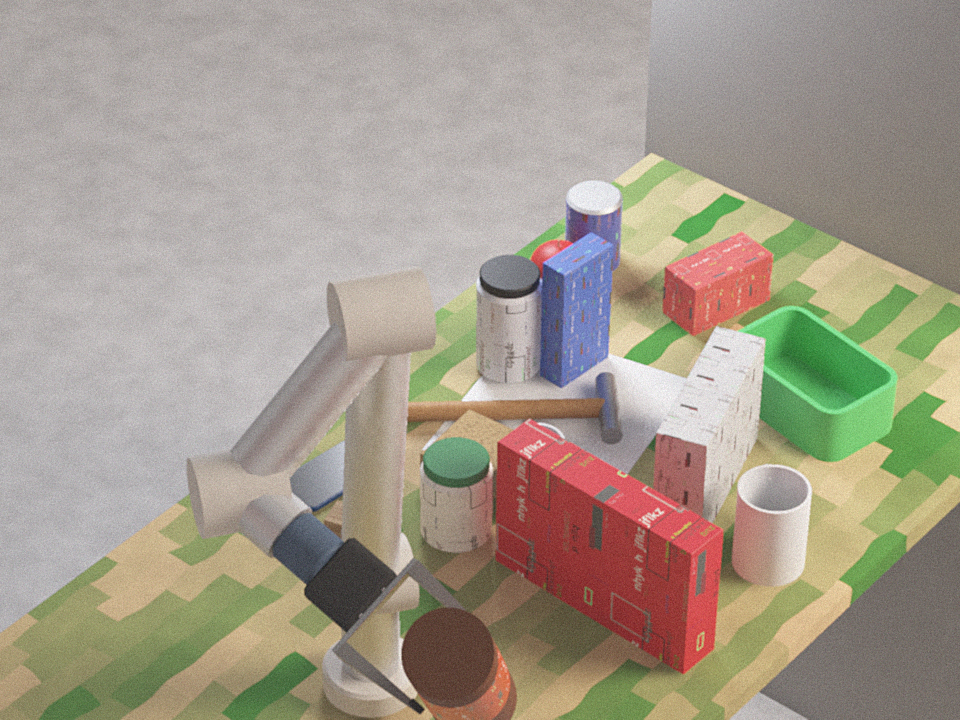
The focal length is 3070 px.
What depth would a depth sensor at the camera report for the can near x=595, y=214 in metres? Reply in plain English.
From where the picture was taken, the can near x=595, y=214 is about 4.00 m away.

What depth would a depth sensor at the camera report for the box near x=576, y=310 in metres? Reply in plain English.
From where the picture was taken, the box near x=576, y=310 is about 3.83 m away.

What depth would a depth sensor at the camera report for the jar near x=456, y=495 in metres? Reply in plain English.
From where the picture was taken, the jar near x=456, y=495 is about 3.58 m away.

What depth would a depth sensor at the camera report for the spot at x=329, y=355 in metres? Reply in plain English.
From where the picture was taken, the spot at x=329, y=355 is about 3.04 m away.

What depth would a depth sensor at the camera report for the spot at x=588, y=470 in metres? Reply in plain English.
From where the picture was taken, the spot at x=588, y=470 is about 3.48 m away.

